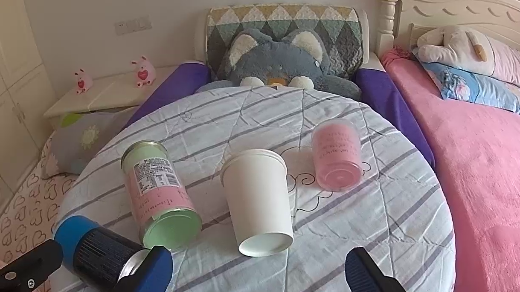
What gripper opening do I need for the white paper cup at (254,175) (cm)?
~5.9 cm

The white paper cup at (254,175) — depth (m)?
~0.259 m

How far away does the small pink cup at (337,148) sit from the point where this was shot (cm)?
~28.6 cm

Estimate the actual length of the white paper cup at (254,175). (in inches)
~4.3 in

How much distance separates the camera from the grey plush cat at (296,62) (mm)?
~891 mm

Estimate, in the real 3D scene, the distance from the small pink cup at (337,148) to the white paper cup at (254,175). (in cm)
~10.2 cm

